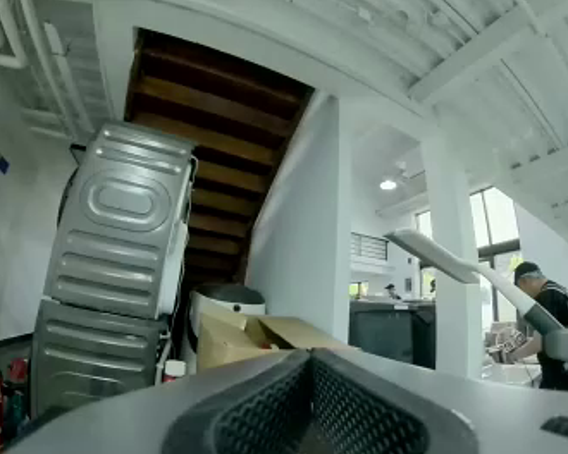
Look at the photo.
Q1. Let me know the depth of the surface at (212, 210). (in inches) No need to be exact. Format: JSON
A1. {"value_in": 95}

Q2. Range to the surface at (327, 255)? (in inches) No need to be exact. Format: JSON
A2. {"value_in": 56}

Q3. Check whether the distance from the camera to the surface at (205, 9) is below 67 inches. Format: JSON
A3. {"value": true}

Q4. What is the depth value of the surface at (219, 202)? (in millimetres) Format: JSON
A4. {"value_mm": 2330}

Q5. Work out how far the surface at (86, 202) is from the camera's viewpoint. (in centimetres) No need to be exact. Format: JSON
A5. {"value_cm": 95}

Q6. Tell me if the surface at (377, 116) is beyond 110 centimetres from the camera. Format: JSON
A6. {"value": true}

